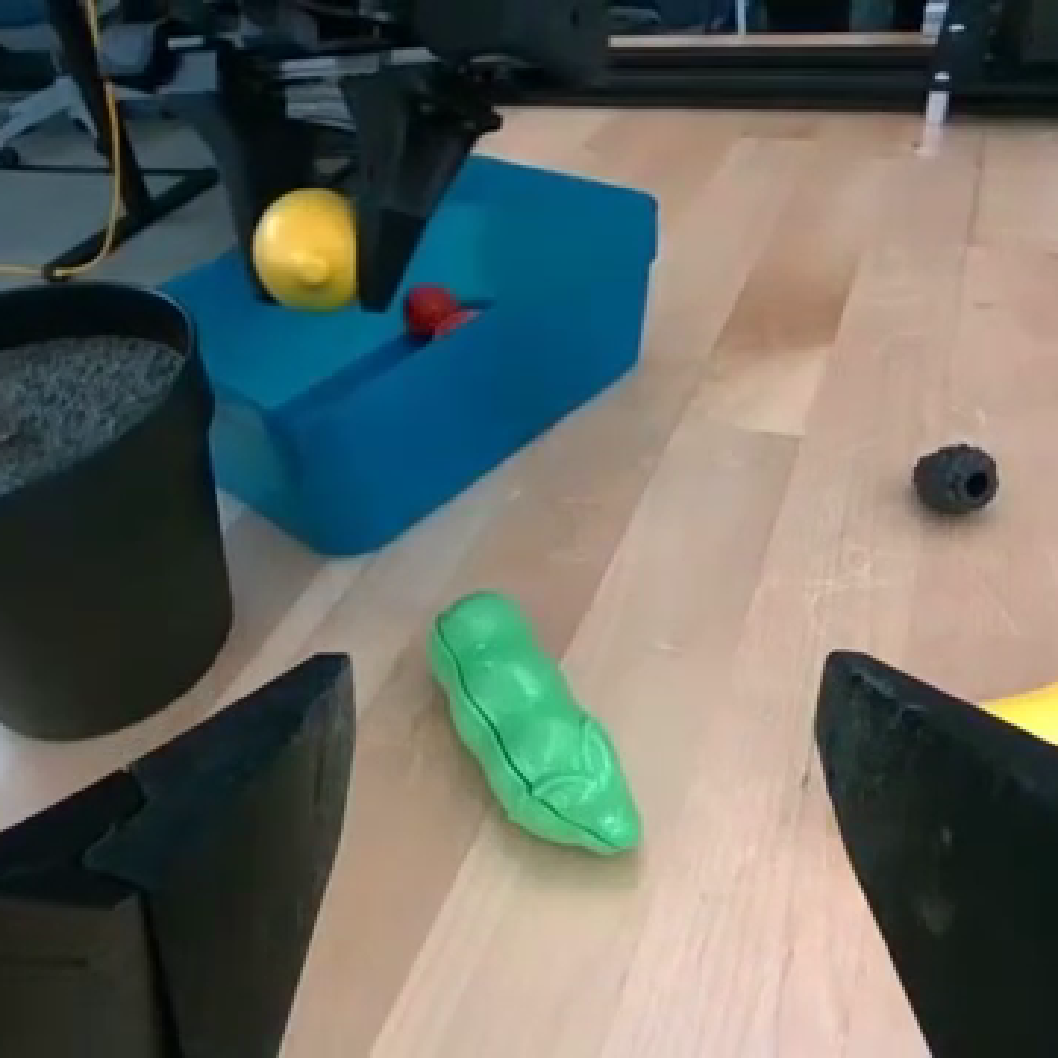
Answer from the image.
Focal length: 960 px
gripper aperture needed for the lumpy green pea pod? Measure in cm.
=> about 2.8 centimetres
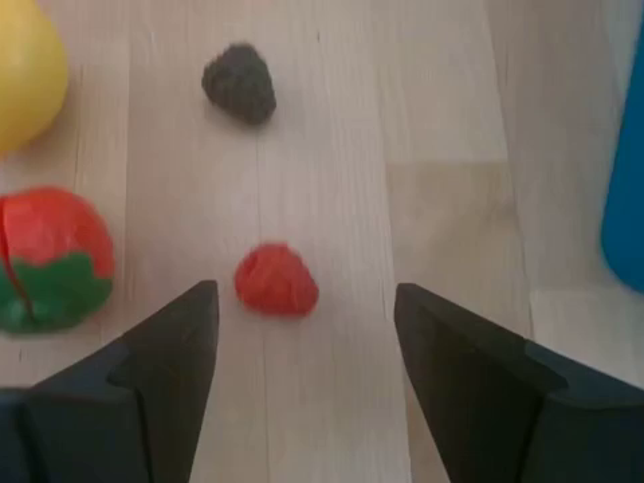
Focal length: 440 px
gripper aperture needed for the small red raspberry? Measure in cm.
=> about 2.5 centimetres
